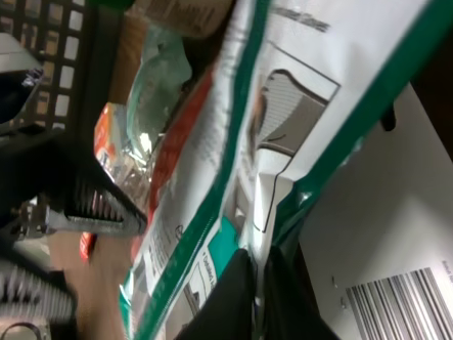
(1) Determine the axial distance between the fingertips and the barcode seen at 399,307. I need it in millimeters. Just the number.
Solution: 11
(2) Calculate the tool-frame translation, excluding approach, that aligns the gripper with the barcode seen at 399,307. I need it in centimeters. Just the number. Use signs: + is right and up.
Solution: 5.2, -2.6
